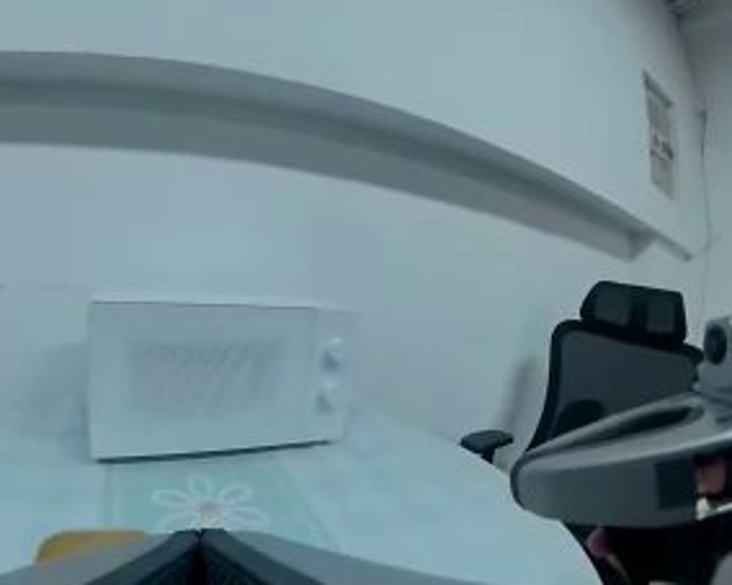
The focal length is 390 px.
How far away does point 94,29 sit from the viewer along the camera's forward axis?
0.579 meters

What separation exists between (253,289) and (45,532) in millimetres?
746

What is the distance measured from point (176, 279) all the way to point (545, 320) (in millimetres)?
1436

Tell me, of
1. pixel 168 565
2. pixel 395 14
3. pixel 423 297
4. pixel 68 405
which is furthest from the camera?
pixel 423 297

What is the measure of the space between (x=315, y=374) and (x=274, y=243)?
1.482 feet

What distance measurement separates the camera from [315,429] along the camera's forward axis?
67.1 cm

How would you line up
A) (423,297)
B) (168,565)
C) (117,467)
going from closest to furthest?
(168,565) → (117,467) → (423,297)

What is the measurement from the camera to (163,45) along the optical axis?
66.2 cm

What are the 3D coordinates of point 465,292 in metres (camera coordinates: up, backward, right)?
(0.002, -1.383, 0.328)

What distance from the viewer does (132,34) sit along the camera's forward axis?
0.624 meters

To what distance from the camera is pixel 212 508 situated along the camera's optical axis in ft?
1.401

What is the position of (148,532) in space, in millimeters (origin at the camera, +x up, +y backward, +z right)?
(-280, -345, -227)

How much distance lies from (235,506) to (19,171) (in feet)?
2.773

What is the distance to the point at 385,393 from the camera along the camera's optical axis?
48.54 inches

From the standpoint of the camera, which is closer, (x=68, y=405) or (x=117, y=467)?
(x=117, y=467)

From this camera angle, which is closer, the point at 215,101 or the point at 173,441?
the point at 173,441

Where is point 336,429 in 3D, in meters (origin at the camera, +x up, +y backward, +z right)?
(-0.247, -0.700, -0.044)

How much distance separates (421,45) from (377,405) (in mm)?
1021

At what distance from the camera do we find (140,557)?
6.7cm

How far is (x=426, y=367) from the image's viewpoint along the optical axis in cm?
131.7

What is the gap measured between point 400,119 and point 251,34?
0.442 m

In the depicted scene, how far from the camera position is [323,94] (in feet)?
2.947
